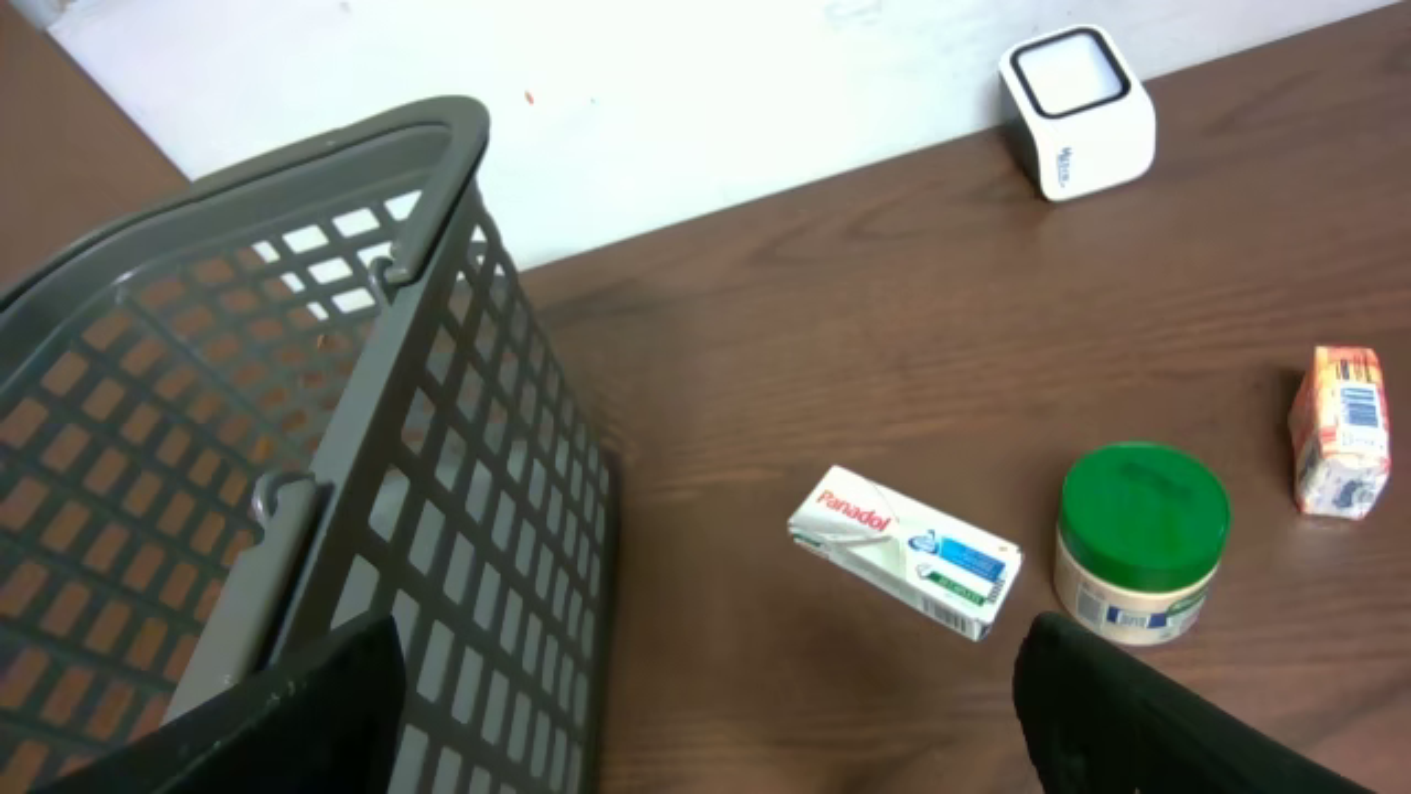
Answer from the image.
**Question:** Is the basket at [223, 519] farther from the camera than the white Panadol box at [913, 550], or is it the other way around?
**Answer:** The basket

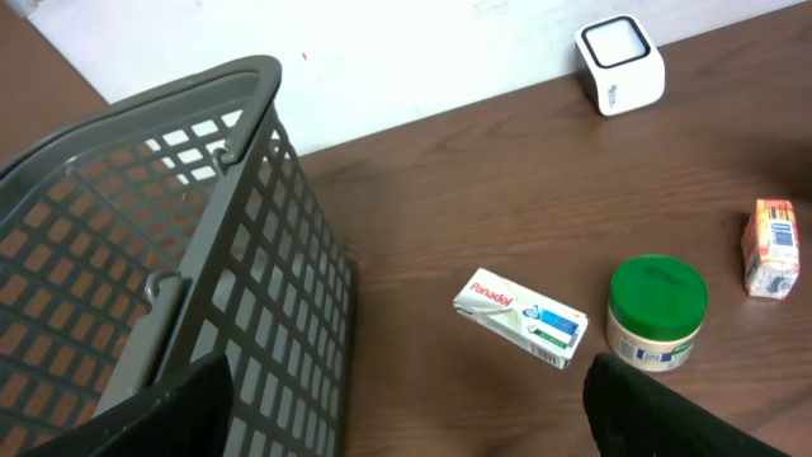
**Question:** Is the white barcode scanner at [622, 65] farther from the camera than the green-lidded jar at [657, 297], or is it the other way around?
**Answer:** The white barcode scanner

